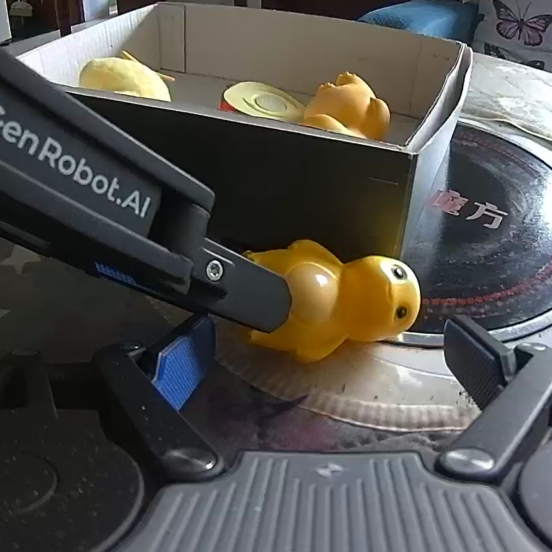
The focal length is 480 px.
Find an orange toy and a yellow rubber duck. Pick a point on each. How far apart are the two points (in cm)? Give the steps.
Orange toy: pixel (345, 106), depth ≈ 25.5 cm
Yellow rubber duck: pixel (369, 299), depth ≈ 15.9 cm
Gap in the image plane ≈ 8.6 cm
Depth gap = 25.5 − 15.9 = 9.6 cm
Straight-line distance = √(gap in the image plane² + depth gap²) = √(8.6² + 9.6²) = 12.9 cm
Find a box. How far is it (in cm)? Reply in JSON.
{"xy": [284, 181], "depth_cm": 19.6}
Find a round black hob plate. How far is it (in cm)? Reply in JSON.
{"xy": [501, 247], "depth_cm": 23.8}
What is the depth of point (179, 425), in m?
0.064
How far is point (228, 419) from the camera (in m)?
0.150
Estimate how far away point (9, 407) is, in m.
0.067
